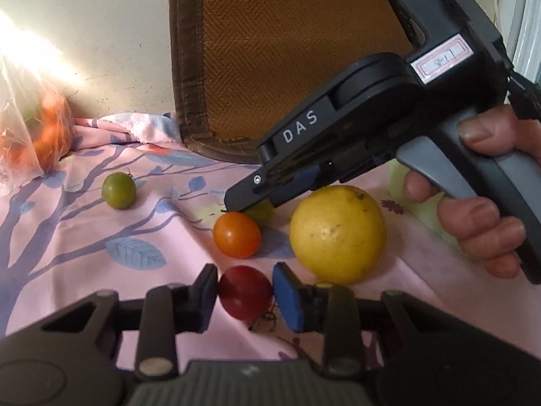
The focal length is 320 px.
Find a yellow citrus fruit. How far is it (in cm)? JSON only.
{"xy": [338, 235], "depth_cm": 17.6}
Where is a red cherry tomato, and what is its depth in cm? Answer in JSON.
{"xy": [245, 293], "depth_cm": 13.6}
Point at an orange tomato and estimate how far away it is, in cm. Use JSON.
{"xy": [237, 235], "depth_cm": 19.9}
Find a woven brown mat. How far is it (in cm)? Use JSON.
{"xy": [285, 31], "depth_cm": 35.0}
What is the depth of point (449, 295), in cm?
19.3
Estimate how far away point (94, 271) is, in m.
0.178
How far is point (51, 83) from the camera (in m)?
0.298
